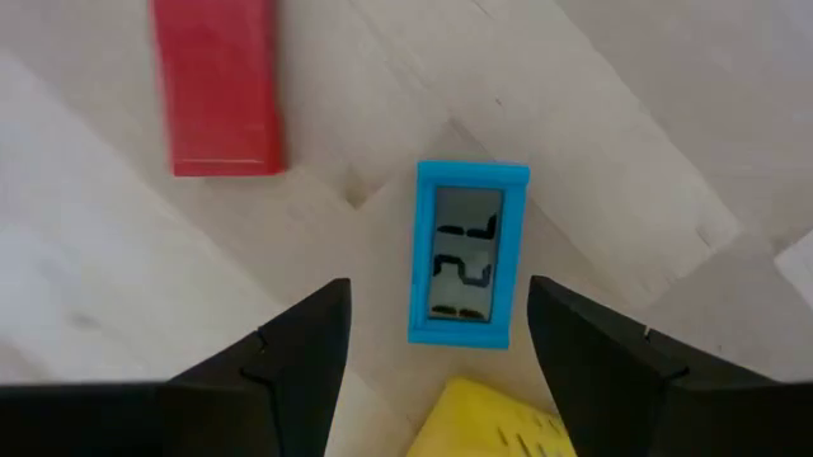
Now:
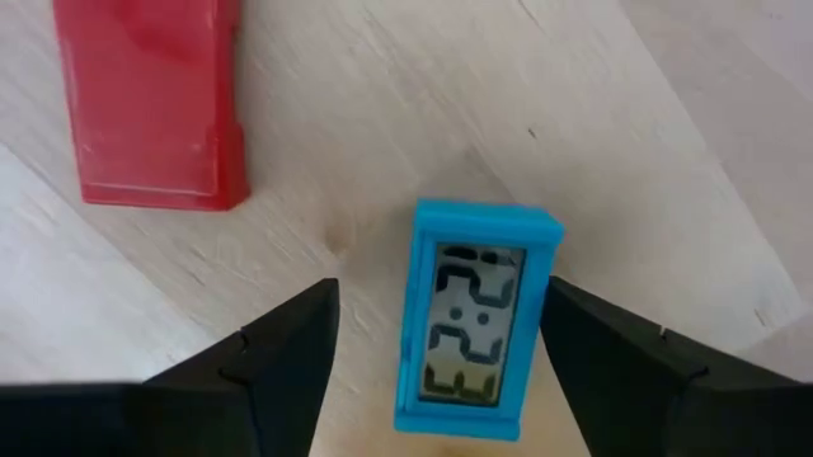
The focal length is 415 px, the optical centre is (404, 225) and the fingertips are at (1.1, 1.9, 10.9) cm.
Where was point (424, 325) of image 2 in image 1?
[429, 255]
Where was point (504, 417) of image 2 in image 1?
[496, 330]
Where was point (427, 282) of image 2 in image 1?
[429, 220]
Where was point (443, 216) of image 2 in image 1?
[438, 166]
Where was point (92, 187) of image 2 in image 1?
[180, 163]
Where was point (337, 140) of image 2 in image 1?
[352, 118]
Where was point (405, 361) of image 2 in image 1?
[415, 284]
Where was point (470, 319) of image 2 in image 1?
[464, 249]
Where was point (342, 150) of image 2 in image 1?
[356, 125]
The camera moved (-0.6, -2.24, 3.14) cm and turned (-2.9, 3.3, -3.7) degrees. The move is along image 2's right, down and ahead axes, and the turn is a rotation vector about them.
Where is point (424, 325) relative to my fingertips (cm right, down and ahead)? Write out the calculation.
Same point in image 1: (429, 255)
Lens distortion: small
Without the rotation = (429, 255) rotated by (2.9, -3.3, 3.7) degrees = (404, 235)
Parallax in y = 235 - 325 = -90 px
Pixels from centre = 235 - 225 = 10 px
Depth = (focal length * move down - pixels from centre * move ahead) / parallax = (415 * (-2.24) - 10 * 3.14) / (-90) = (-929.6 - 31.4) / (-90) = -961 / (-90) = 10.7 cm
Right of the camera = (x - centre x) * depth / focal length = (424 - 404) * 10.7 / 415 = 0.5 cm
Down from the camera = (y - centre y) * depth / focal length = (325 - 225) * 10.7 / 415 = 2.6 cm
Offset = (right, down, depth) - fingertips = (0.5, 2.6, 10.7) - (1.1, 1.9, 10.9) = (-0.6, 0.7, -0.2) cm
Would the fingertips close on that exact spot? yes
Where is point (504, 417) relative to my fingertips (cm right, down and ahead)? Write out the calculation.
Same point in image 1: (496, 330)
Lens distortion: small
Without the rotation = (496, 330) rotated by (2.9, -3.3, 3.7) degrees = (464, 312)
Parallax in y = 312 - 417 = -105 px
Pixels from centre = 312 - 225 = 87 px
Depth = (focal length * move down - pixels from centre * move ahead) / parallax = (415 * (-2.24) - 87 * 3.14) / (-105) = (-929.6 - 273.18) / (-105) = -1202.78 / (-105) = 11.5 cm
Right of the camera = (x - centre x) * depth / focal length = (504 - 404) * 11.5 / 415 = 2.8 cm
Down from the camera = (y - centre y) * depth / focal length = (417 - 225) * 11.5 / 415 = 5.3 cm
Offset = (right, down, depth) - fingertips = (2.8, 5.3, 11.5) - (1.1, 1.9, 10.9) = (1.7, 3.4, 0.6) cm
Would the fingertips close on that exact spot? no
